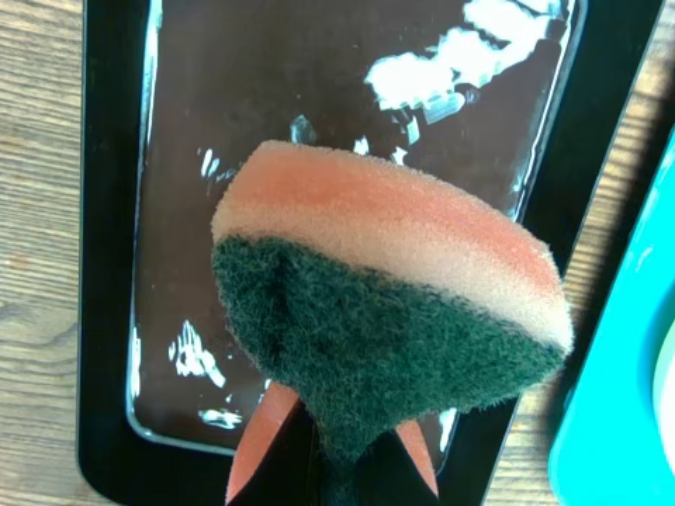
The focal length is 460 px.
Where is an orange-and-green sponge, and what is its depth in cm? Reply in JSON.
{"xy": [393, 304], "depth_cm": 5.9}
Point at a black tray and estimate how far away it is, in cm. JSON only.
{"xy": [108, 281], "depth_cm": 19.8}
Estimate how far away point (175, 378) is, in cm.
23.3
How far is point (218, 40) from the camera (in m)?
0.186
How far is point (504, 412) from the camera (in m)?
0.208
